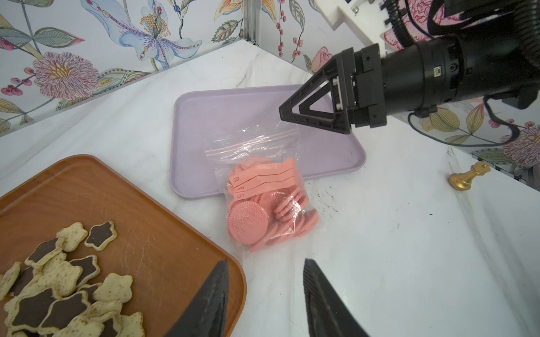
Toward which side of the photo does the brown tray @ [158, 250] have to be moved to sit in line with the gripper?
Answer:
right
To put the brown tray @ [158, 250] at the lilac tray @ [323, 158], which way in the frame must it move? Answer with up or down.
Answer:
up
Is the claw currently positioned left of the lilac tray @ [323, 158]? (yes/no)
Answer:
yes
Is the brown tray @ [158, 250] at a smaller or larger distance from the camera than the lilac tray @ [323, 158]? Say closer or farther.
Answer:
closer
